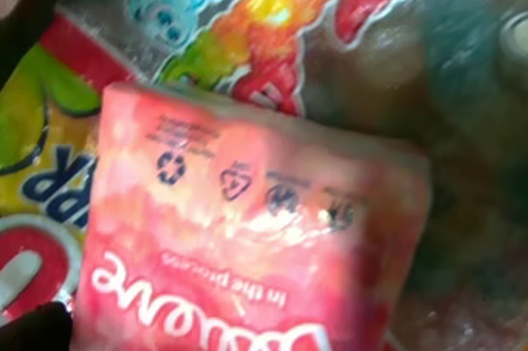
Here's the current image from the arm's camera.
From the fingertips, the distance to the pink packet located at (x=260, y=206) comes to 0.03 m.
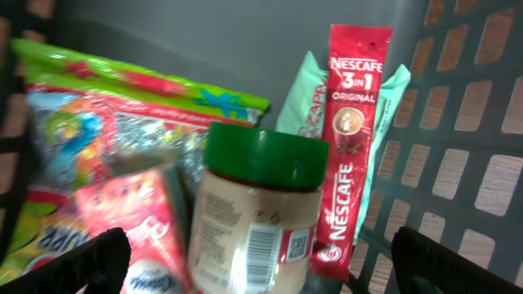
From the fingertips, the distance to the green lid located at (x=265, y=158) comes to 0.04 m.
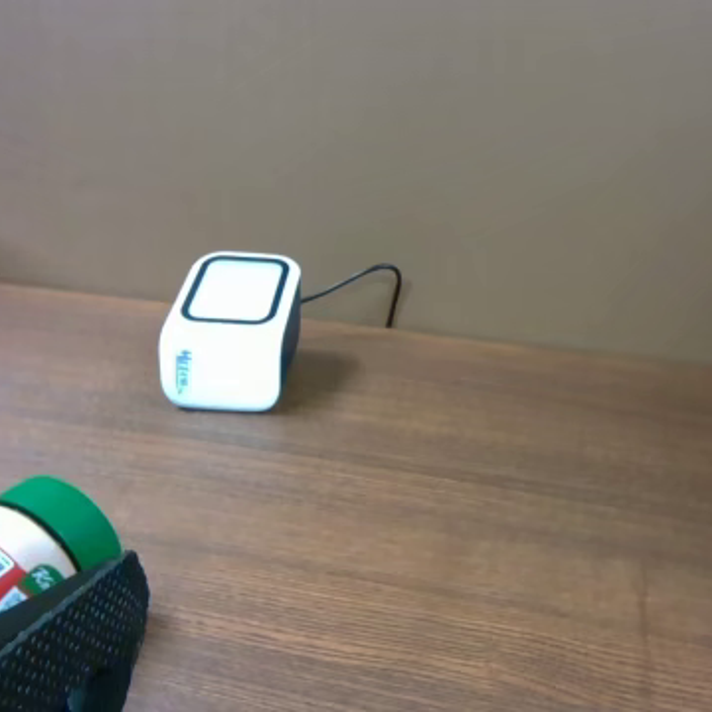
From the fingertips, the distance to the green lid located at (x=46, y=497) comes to 0.27 m.
